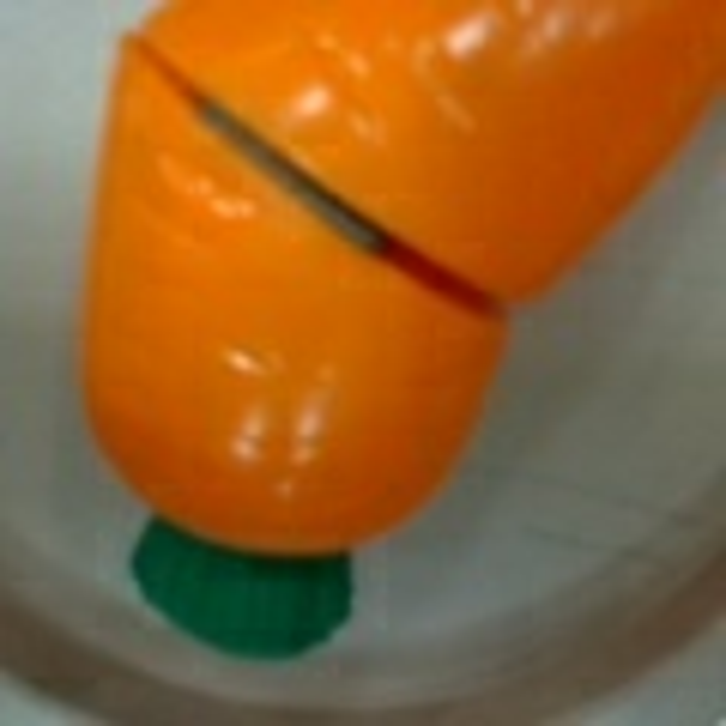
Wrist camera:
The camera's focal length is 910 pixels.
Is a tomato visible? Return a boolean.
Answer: False
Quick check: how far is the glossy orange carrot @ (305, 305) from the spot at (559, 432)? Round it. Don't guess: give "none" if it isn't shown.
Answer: 5 centimeters
